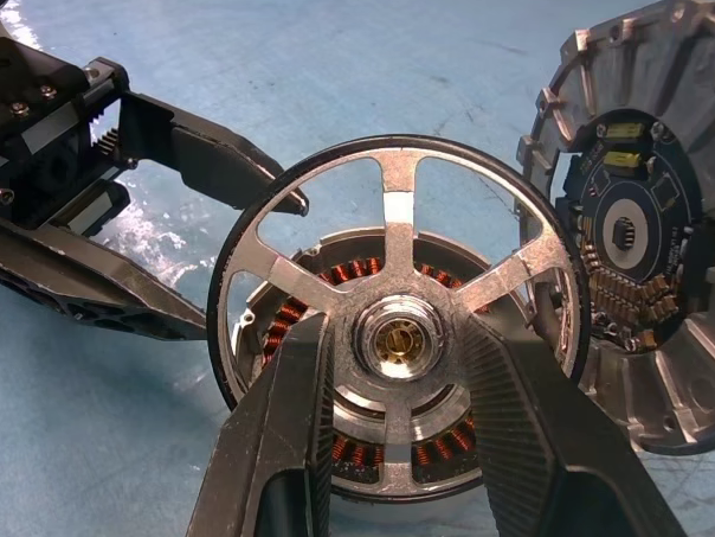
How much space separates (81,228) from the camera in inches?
5.90

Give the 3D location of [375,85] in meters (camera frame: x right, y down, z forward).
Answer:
(0.012, -0.122, 0.313)

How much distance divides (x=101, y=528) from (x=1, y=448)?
0.054 m

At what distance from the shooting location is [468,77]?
0.317m

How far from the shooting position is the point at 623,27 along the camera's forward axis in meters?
0.100

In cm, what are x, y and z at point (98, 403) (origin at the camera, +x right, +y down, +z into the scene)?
(-10.0, 5.2, 17.6)

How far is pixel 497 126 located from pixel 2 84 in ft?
0.795

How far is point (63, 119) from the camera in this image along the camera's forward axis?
5.41 inches

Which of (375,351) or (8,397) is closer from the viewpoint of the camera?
(375,351)

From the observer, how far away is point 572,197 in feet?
0.445

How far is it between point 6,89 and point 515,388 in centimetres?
15.2

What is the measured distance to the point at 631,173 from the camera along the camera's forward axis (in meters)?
0.111

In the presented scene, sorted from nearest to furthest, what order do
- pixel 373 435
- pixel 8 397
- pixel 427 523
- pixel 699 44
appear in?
1. pixel 699 44
2. pixel 373 435
3. pixel 427 523
4. pixel 8 397

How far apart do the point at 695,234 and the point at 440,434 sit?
0.069 meters

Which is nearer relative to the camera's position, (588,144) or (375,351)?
(375,351)

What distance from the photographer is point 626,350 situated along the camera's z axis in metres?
0.113

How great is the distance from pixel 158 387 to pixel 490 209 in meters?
0.174

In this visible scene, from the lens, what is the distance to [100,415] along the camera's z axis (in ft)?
0.569

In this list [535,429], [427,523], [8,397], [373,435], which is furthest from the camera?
[8,397]

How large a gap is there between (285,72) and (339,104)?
0.056m

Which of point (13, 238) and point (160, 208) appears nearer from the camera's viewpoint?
point (13, 238)

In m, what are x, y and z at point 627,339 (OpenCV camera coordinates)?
(0.065, 0.017, 0.112)

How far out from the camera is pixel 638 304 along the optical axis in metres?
0.111
